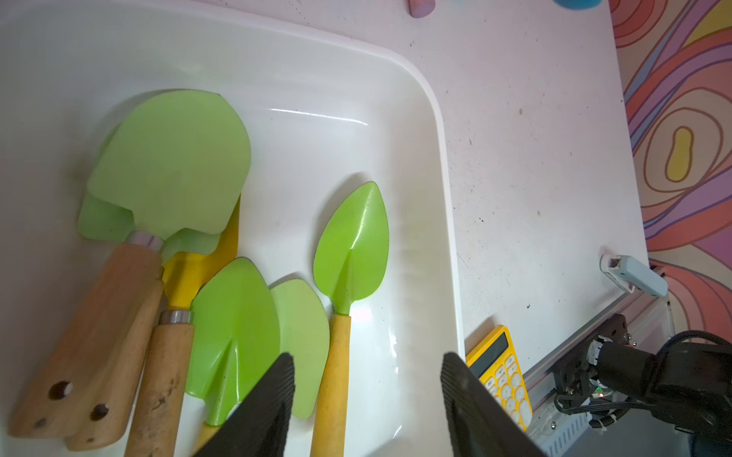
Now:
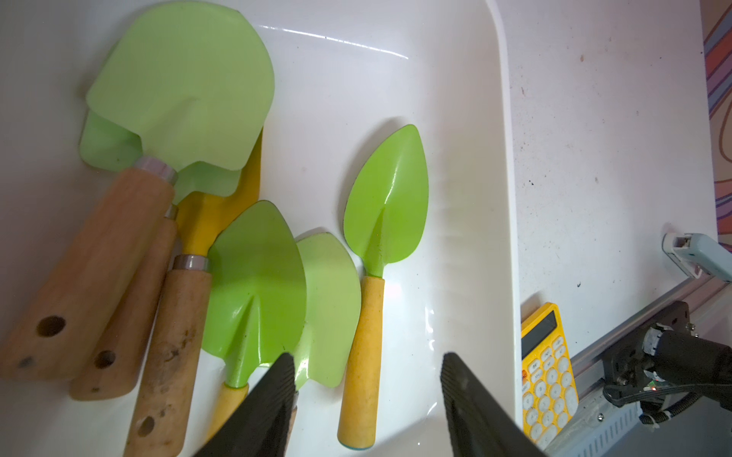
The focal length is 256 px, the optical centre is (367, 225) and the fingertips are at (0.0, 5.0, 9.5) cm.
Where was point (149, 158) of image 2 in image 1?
[141, 233]
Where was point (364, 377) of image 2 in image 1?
[332, 407]
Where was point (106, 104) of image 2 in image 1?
[103, 187]
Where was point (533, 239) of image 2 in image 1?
[485, 268]
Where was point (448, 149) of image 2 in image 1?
[403, 199]
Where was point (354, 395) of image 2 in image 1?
[323, 424]
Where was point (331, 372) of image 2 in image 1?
[303, 404]
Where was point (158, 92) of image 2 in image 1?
[150, 173]
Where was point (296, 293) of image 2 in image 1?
[270, 335]
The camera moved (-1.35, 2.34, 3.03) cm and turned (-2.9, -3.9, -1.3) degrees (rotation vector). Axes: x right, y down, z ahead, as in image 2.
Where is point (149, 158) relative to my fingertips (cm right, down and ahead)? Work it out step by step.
In image 1: (141, 233)
Lens distortion: small, but non-square pixels can throw off triangulation
Estimated depth ≈ 12.3 cm
Right of the camera ≈ -10.5 cm
Down from the camera ≈ -3.0 cm
Offset = (right, down, depth) - fingertips = (-10.5, -3.0, 12.3) - (0.0, 5.0, 9.5) = (-10.5, -8.0, 2.8) cm
Would the fingertips close on that exact spot? no
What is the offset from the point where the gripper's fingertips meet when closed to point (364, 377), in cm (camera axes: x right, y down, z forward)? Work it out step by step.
In image 1: (332, 407)
Lens distortion: small
With the camera's turn undone = (332, 407) rotated by (2.9, 3.9, 1.3) degrees = (347, 386)
Shift in x = 347 - 364 = -17 px
Pixels from centre = 347 - 367 = -20 px
Depth = (focal length · move right - pixels from centre · move ahead) / shift = (256 · (-1.35) - (-20) · 3.03) / (-17) = (-345.6 - (-60.6)) / (-17) = -285 / (-17) = 16.8 cm
Right of the camera ≈ -0.2 cm
Down from the camera ≈ 9.4 cm
Offset = (right, down, depth) - fingertips = (-0.2, 9.4, 16.8) - (0.0, 5.0, 9.5) = (-0.2, 4.4, 7.3) cm
Would the fingertips close on that exact spot? no
